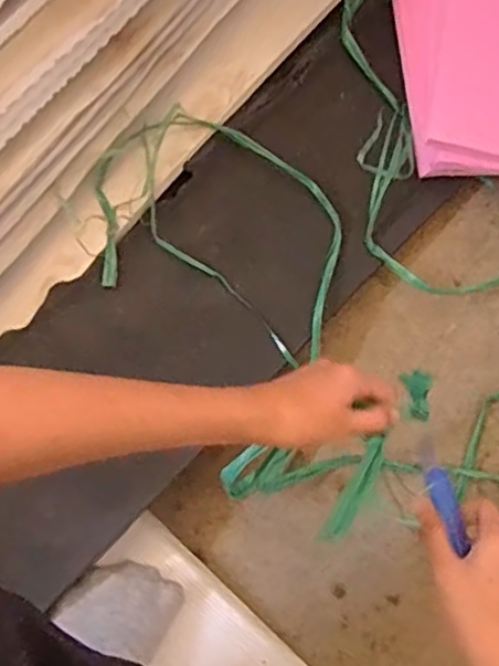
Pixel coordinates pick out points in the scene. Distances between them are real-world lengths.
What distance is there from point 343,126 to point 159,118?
173 millimetres

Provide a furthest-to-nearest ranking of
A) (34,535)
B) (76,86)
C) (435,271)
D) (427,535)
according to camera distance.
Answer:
(435,271) > (76,86) > (34,535) > (427,535)

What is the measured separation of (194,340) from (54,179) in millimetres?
185

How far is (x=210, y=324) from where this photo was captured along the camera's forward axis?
592 mm

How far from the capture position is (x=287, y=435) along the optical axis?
1.370ft

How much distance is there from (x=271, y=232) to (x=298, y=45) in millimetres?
189

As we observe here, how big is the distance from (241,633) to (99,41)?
50.3cm

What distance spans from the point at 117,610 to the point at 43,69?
427 millimetres

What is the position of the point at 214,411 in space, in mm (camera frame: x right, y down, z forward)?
(-19, 45, 391)

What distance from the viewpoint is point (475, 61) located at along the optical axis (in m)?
0.58

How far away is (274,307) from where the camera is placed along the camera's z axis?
0.60 m

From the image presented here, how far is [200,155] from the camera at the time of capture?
2.038ft

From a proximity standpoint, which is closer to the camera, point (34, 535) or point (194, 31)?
point (34, 535)

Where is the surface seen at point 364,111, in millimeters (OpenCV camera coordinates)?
(112, -215, 638)

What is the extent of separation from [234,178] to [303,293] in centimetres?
12.3

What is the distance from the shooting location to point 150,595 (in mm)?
552

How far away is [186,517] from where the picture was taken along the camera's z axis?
0.61 m

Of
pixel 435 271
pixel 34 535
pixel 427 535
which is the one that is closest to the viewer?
pixel 427 535

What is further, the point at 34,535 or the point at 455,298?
the point at 455,298

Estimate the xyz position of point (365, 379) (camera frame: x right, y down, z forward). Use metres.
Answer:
(0.081, 0.032, 0.457)

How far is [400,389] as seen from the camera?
1.565ft

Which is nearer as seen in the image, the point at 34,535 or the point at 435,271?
the point at 34,535

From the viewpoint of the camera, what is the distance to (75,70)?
1.857 ft
